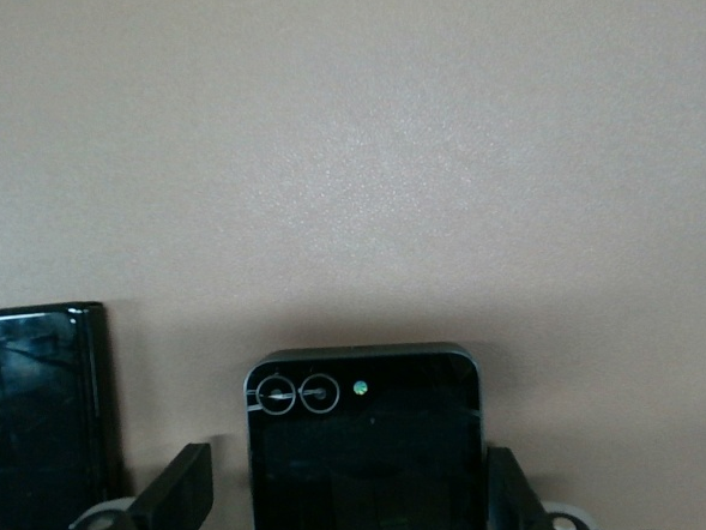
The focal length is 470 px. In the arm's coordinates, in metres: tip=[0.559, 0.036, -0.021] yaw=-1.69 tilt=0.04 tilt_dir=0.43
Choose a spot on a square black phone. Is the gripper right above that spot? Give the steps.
Square black phone: pixel (363, 461)
Going straight down, the gripper lands at: (349, 456)
Gap right in the picture ≈ 0.007 m
Gap up in the picture ≈ 0.011 m
Picture right, in the arm's axes = (cos(yaw), sin(yaw)) = (cos(-1.69), sin(-1.69)) = (-0.119, -0.993)
Picture up, in the arm's axes = (-sin(yaw), cos(yaw)) = (0.993, -0.119)
Move = gap right · picture right + gap up · picture up = 0.007 · (-0.119, -0.993) + 0.011 · (0.993, -0.119) = (0.010, -0.008) m
New position = tip + move = (0.559, 0.036) + (0.010, -0.008) = (0.569, 0.028) m
Distance to move = √(0.010² + (-0.008)²) = 0.013 m
Lined up (within 0.02 m)? 0.013 < 0.02, so yes
